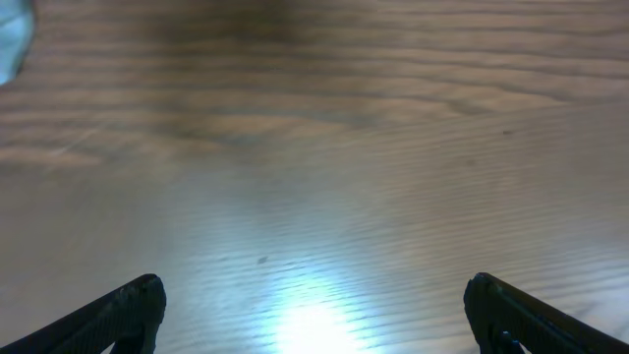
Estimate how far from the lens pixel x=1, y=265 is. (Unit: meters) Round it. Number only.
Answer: 0.19
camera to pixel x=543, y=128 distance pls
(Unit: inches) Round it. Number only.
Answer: 10
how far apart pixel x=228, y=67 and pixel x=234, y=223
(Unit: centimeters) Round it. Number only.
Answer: 10
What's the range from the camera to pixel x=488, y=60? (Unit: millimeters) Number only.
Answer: 242
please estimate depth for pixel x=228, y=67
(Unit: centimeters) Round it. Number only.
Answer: 21
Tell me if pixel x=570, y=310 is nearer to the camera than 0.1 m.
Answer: No.
